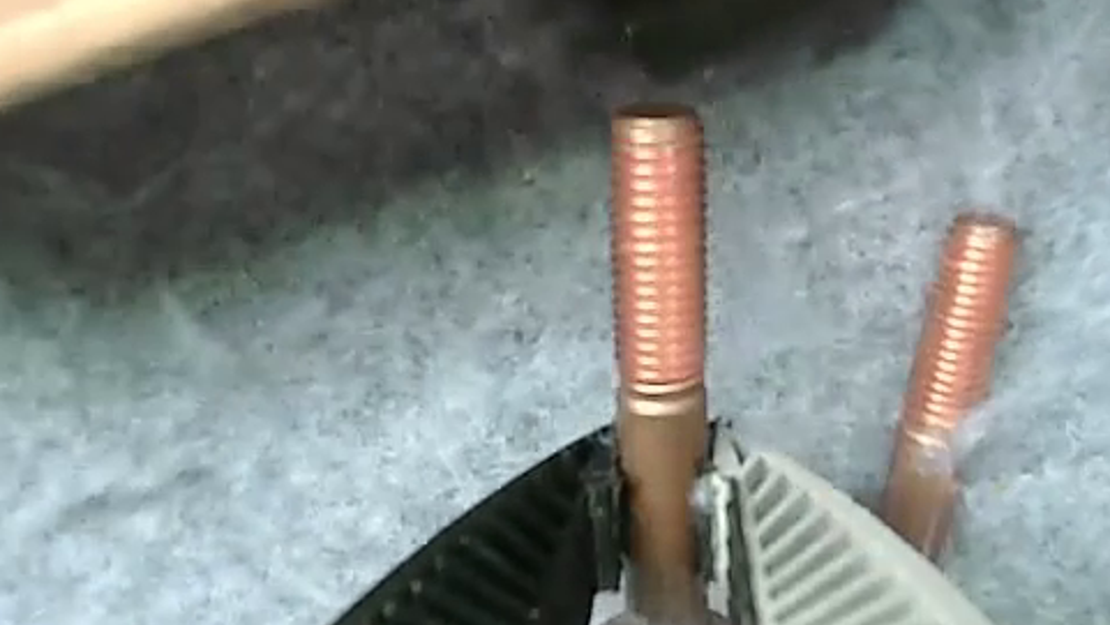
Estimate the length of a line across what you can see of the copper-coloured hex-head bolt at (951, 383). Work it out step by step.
True size ≈ 1.0 cm
Edge pixels: (910, 374), (986, 392)
Apparent size = √((986 − 910)² + (392 − 374)²) = 78 px
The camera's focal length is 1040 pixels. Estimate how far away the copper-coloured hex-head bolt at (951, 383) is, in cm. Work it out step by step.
Distance = focal length × true size ÷ apparent size = 1040 × 1.0 ÷ 78 = 13.3 cm
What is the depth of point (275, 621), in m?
0.17
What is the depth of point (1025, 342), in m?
0.14
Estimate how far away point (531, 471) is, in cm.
12.1
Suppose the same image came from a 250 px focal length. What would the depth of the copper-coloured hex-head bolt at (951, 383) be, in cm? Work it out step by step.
Distance = focal length × true size ÷ apparent size = 250 × 1.0 ÷ 78 = 3.2 cm
